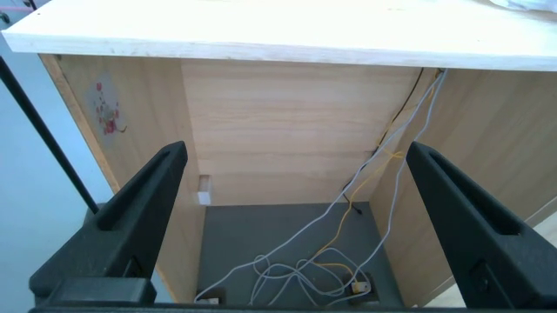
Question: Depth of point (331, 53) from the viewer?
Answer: Roughly 10.3 inches.

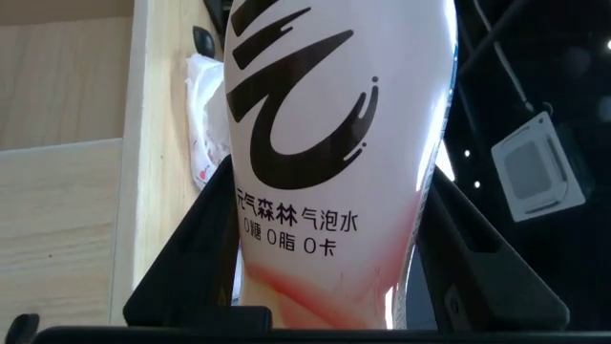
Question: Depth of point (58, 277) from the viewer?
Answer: Roughly 10.8 inches.

